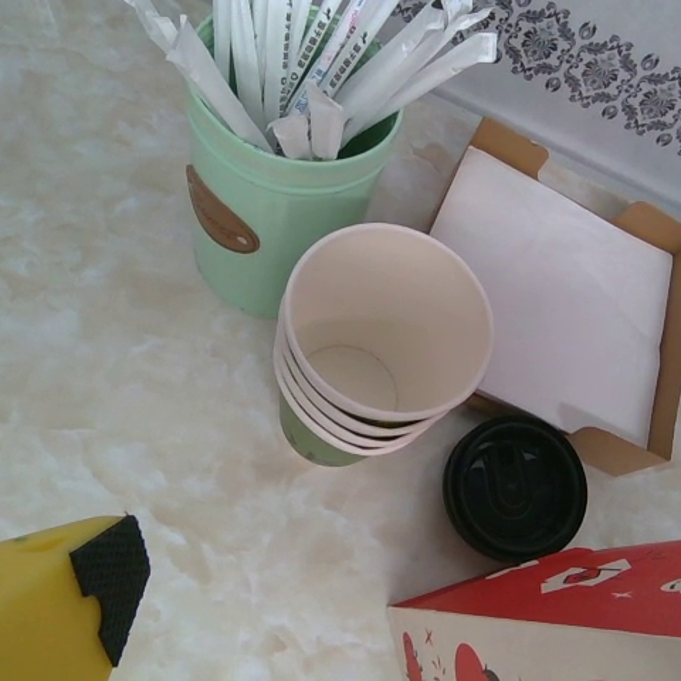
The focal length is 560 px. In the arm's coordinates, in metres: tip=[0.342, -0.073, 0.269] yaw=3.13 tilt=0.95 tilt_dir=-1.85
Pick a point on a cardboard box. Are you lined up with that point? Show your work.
Cardboard box: at (576, 613)
Going straight down, the gripper lands at: (262, 593)
Error right in the image ~ 0.082 m
Error up in the image ~ -0.010 m
Image right, in the arm's axes = (cos(yaw), sin(yaw)) = (cos(3.13), sin(3.13)) = (-1.000, 0.012)
Image up, in the arm's axes = (-sin(yaw), cos(yaw)) = (-0.012, -1.000)
Move = error right * image right + error up * image up = 0.082 * (-1.000, 0.012) + (-0.010) * (-0.012, -1.000) = (-0.082, 0.011) m
New position = tip + move = (0.342, -0.073) + (-0.082, 0.011) = (0.260, -0.062) m
Distance to move = sqrt((-0.082)**2 + 0.011**2) = 0.083 m
Lined up (within 0.02 m)? 0.083 >= 0.02, so no
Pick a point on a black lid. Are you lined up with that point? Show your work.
Black lid: at (514, 475)
Going straight down, the gripper lands at: (262, 593)
Error right in the image ~ 0.148 m
Error up in the image ~ 0.072 m
Image right, in the arm's axes = (cos(yaw), sin(yaw)) = (cos(3.13), sin(3.13)) = (-1.000, 0.012)
Image up, in the arm's axes = (-sin(yaw), cos(yaw)) = (-0.012, -1.000)
Move = error right * image right + error up * image up = 0.148 * (-1.000, 0.012) + 0.072 * (-0.012, -1.000) = (-0.149, -0.070) m
New position = tip + move = (0.342, -0.073) + (-0.149, -0.070) = (0.193, -0.143) m
Distance to move = sqrt((-0.149)**2 + (-0.070)**2) = 0.165 m
Lined up (within 0.02 m)? 0.165 >= 0.02, so no
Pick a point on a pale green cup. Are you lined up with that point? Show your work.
Pale green cup: at (290, 202)
Going straight down, the gripper lands at: (262, 593)
Error right in the image ~ -0.020 m, after correcting for the viewing angle (in raw pixels, the point is right of the landing spot)
Error up in the image ~ 0.169 m
Image right, in the arm's axes = (cos(yaw), sin(yaw)) = (cos(3.13), sin(3.13)) = (-1.000, 0.012)
Image up, in the arm's axes = (-sin(yaw), cos(yaw)) = (-0.012, -1.000)
Move = error right * image right + error up * image up = -0.020 * (-1.000, 0.012) + 0.169 * (-0.012, -1.000) = (0.018, -0.169) m
New position = tip + move = (0.342, -0.073) + (0.018, -0.169) = (0.360, -0.242) m
Distance to move = sqrt(0.018**2 + (-0.169)**2) = 0.170 m
Lined up (within 0.02 m)? 0.170 >= 0.02, so no
